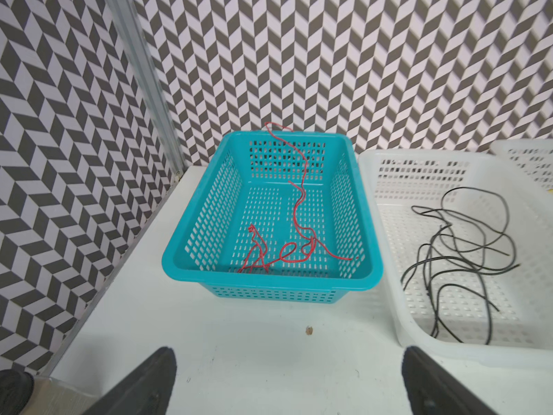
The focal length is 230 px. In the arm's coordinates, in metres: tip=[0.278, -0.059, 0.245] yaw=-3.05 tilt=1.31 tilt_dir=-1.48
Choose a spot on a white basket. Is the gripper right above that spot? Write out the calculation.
White basket: at (540, 294)
Going straight down, the gripper lands: below the image
Gap right in the image ≈ 0.370 m
Gap up in the image ≈ 0.144 m
Image right, in the arm's axes = (cos(yaw), sin(yaw)) = (cos(-3.05), sin(-3.05)) = (-0.996, -0.091)
Image up, in the arm's axes = (-sin(yaw), cos(yaw)) = (0.091, -0.996)
Move = gap right · image right + gap up · image up = 0.370 · (-0.996, -0.091) + 0.144 · (0.091, -0.996) = (-0.355, -0.177) m
Target = tip + move = (0.278, -0.059) + (-0.355, -0.177) = (-0.077, -0.236) m
Length of the move = √((-0.355)² + (-0.177)²) = 0.397 m
Lined up (within 0.02 m)? 0.397 ≥ 0.02, so no
